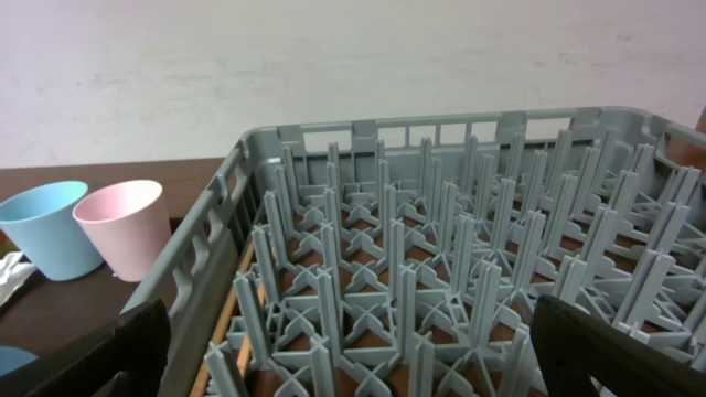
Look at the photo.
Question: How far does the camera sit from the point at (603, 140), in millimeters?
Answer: 437 millimeters

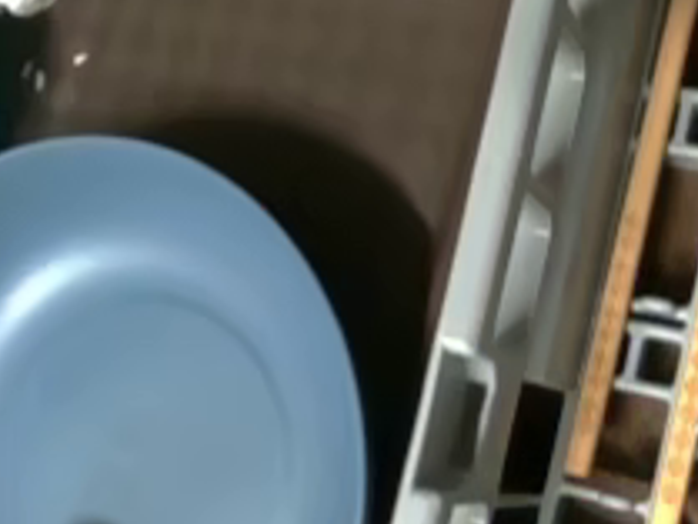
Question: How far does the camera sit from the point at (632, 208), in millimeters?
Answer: 294 millimeters

